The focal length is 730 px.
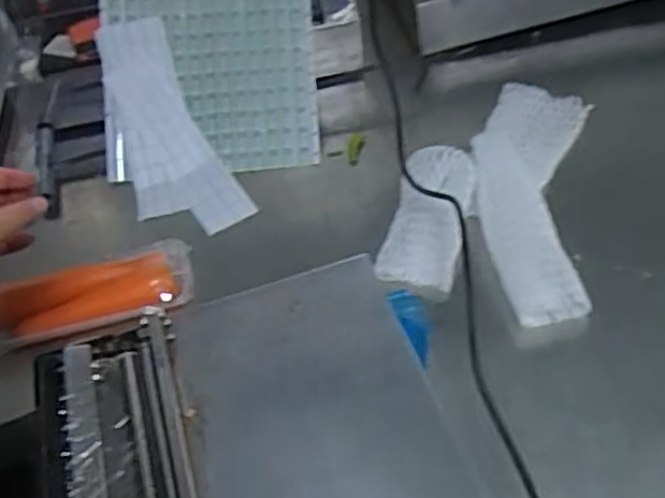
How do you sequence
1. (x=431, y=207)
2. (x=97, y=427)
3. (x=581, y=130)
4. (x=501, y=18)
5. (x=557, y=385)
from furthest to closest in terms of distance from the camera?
1. (x=501, y=18)
2. (x=581, y=130)
3. (x=431, y=207)
4. (x=557, y=385)
5. (x=97, y=427)

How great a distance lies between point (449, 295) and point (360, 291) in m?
0.23

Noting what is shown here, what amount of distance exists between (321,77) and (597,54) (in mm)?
393

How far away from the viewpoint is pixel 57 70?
3.314ft

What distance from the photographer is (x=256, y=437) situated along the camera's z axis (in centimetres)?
49.6

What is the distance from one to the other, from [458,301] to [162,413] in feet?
1.20

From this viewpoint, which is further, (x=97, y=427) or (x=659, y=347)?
(x=659, y=347)

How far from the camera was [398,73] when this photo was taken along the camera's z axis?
104.5 cm

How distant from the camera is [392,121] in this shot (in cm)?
97.8

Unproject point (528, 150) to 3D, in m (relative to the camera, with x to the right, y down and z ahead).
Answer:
(0.237, -0.119, 0.888)

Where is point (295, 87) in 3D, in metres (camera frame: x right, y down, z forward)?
(-0.049, -0.216, 0.976)

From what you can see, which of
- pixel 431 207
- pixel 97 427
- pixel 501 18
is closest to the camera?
pixel 97 427

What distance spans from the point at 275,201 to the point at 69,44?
0.37m

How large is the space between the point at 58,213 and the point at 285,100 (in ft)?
1.09

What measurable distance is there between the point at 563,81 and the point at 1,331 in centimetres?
75.7

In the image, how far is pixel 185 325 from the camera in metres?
0.57

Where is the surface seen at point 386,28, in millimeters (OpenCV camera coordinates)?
(91, -374, 1235)

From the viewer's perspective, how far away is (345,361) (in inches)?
20.87

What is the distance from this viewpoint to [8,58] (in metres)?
1.41

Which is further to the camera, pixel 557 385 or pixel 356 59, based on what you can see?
pixel 356 59

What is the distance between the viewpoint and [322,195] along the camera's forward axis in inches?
35.70

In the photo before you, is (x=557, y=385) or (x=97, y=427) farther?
(x=557, y=385)

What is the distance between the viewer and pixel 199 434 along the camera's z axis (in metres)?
0.51
